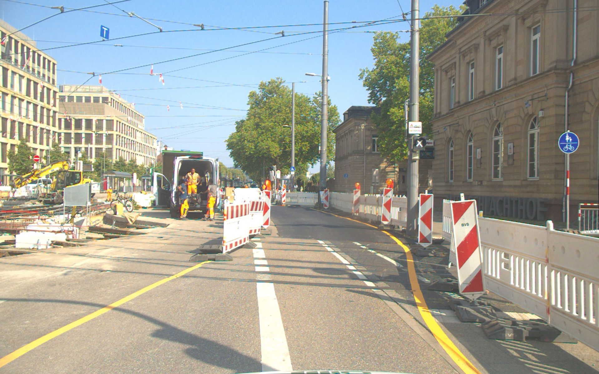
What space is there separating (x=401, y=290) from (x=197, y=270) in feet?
11.3

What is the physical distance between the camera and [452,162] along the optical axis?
33655 mm

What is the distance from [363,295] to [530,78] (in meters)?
18.6

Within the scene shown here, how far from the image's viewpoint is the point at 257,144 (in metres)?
76.3

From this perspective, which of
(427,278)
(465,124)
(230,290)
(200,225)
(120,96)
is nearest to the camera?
(230,290)

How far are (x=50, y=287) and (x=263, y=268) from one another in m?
3.31

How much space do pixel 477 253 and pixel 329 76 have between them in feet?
96.5

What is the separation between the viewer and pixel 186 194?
880 inches

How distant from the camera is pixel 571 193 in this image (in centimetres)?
2005

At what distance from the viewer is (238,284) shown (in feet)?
24.0

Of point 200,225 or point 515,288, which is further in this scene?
point 200,225

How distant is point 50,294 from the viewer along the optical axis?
6539 mm

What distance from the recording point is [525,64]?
75.1 ft

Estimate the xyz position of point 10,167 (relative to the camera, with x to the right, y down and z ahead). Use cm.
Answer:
(-4134, -226, 7075)

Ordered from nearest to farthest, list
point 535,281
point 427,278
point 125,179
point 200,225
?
1. point 535,281
2. point 427,278
3. point 200,225
4. point 125,179

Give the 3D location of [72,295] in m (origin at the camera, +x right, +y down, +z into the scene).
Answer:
(-3.01, 1.38, 6.54)

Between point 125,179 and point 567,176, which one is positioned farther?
point 125,179

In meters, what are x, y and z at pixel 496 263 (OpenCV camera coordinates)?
(2.48, 0.98, 6.50)

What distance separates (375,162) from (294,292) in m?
57.2

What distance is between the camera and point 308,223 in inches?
712

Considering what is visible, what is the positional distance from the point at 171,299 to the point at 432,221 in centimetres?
658

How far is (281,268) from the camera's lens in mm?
8791

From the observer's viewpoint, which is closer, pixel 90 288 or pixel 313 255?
pixel 90 288
